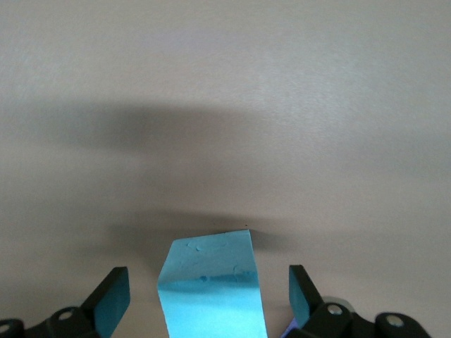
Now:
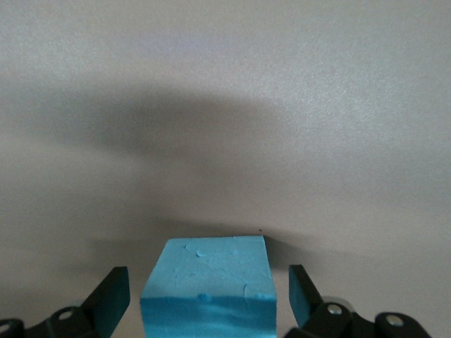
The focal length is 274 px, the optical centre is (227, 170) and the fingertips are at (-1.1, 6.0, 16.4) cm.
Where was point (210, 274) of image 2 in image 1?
[208, 262]
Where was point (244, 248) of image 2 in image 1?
[234, 240]
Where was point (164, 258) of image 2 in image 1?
[172, 254]
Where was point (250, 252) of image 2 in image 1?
[239, 243]
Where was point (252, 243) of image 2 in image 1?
[240, 236]
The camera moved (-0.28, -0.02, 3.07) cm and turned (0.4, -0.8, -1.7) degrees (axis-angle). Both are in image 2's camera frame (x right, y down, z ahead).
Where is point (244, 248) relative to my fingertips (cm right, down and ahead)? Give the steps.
Match in image 1: (234, 240)
Lens distortion: small
Corrected for the turn = (234, 240) rotated by (-0.4, 0.8, 1.7) degrees = (236, 242)
Disparity in x = 236 - 244 = -8 px, too small to triangulate
Estimated depth ≈ 15.3 cm
Right of the camera = (x - centre x) · depth / focal length = (244 - 227) · 15.3 / 274 = 0.9 cm
Down from the camera = (y - centre y) · depth / focal length = (248 - 170) · 15.3 / 274 = 4.4 cm
From the fingertips = (right, down, depth) - fingertips = (0.9, 4.4, 15.3) - (-1.1, 6.0, 16.4) = (2.0, -1.6, -1.1) cm
Would the fingertips close on that exact spot? maybe
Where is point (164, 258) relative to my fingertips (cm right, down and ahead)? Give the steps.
Match in image 1: (172, 254)
Lens distortion: small
Corrected for the turn = (172, 254) rotated by (-0.4, 0.8, 1.7) degrees = (173, 254)
Disparity in x = 173 - 164 = 9 px, too small to triangulate
Estimated depth ≈ 14.4 cm
Right of the camera = (x - centre x) · depth / focal length = (164 - 227) · 14.4 / 274 = -3.3 cm
Down from the camera = (y - centre y) · depth / focal length = (258 - 170) · 14.4 / 274 = 4.6 cm
From the fingertips = (right, down, depth) - fingertips = (-3.3, 4.6, 14.4) - (-1.1, 6.0, 16.4) = (-2.2, -1.4, -2.0) cm
Would the fingertips close on that exact spot? maybe
